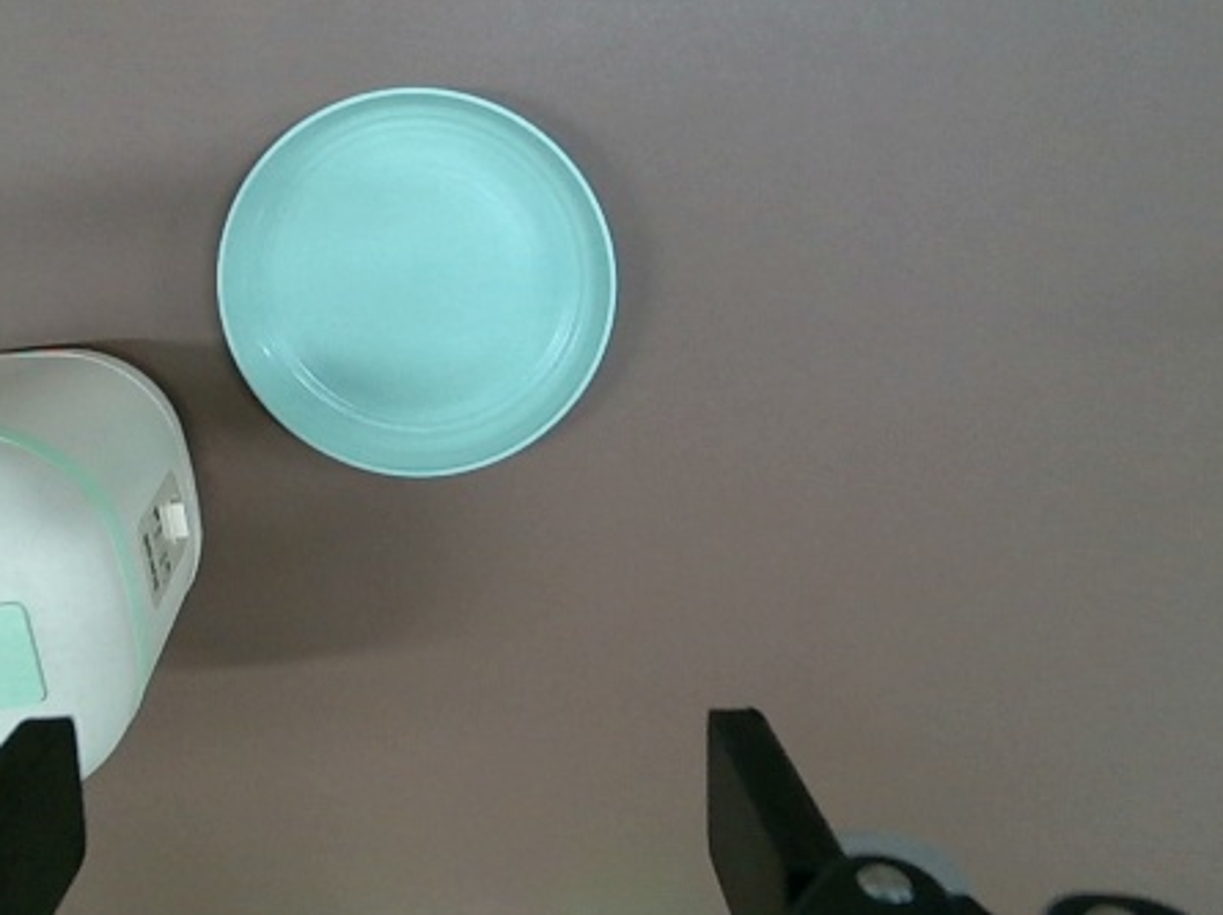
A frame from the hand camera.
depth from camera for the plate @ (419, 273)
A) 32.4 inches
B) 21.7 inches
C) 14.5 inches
B)
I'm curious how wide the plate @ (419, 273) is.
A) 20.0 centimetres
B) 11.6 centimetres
A)
